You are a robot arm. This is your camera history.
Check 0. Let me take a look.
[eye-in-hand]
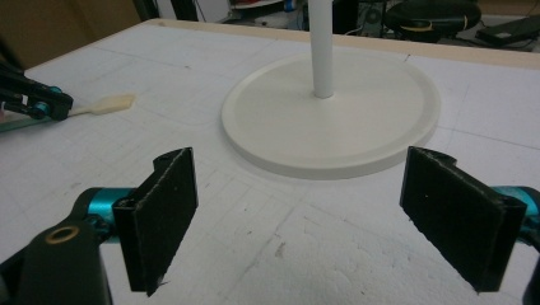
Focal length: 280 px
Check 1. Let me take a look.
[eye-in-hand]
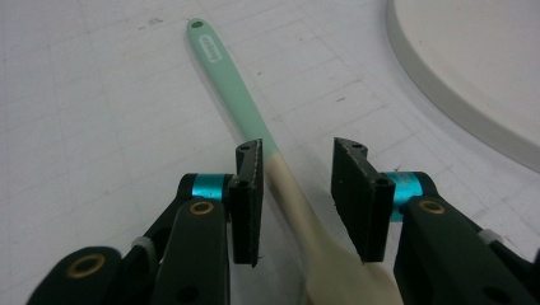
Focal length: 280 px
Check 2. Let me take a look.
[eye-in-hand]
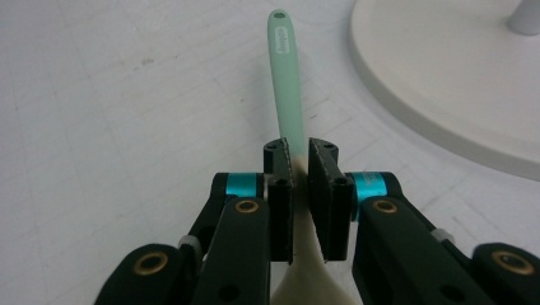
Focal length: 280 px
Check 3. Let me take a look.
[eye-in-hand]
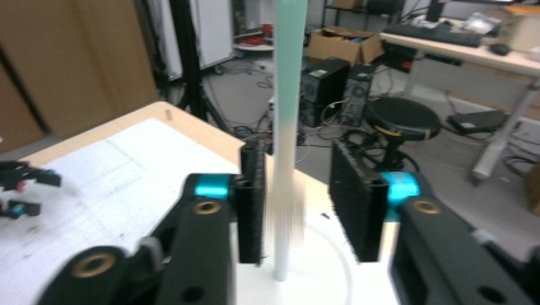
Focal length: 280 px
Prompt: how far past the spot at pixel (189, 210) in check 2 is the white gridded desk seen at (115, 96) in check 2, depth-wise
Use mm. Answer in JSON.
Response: {"answer_mm": 49}

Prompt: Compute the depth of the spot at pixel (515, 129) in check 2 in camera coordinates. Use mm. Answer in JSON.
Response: {"answer_mm": 127}

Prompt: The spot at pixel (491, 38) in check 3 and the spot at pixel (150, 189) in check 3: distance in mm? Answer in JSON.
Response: {"answer_mm": 1667}

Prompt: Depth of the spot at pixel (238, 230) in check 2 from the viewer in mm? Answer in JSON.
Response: {"answer_mm": 60}

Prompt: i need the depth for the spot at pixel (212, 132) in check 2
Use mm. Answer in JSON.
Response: {"answer_mm": 157}

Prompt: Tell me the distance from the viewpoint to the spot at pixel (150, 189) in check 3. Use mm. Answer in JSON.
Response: {"answer_mm": 540}

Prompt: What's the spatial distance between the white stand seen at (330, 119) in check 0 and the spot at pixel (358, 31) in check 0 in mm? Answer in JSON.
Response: {"answer_mm": 1534}

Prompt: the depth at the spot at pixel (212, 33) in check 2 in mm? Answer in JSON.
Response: {"answer_mm": 210}

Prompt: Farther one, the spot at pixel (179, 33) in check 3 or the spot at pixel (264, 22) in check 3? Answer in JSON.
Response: {"answer": "spot at pixel (264, 22) in check 3"}

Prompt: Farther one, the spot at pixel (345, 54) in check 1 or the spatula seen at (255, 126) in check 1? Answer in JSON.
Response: {"answer": "spot at pixel (345, 54) in check 1"}

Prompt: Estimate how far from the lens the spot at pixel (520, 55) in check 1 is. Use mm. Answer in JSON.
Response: {"answer_mm": 127}

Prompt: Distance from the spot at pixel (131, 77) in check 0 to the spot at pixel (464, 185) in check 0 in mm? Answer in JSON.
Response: {"answer_mm": 446}

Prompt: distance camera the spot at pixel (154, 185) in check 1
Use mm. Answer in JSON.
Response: {"answer_mm": 114}

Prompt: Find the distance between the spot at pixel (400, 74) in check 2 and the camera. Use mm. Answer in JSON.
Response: {"answer_mm": 154}

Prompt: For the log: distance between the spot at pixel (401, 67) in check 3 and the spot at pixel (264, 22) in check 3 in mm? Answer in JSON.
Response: {"answer_mm": 1508}

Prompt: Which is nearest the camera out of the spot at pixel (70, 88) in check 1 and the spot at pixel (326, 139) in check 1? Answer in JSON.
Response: {"answer": "spot at pixel (326, 139) in check 1"}

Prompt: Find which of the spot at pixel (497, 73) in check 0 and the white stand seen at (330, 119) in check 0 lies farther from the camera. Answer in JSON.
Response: {"answer": "spot at pixel (497, 73) in check 0"}

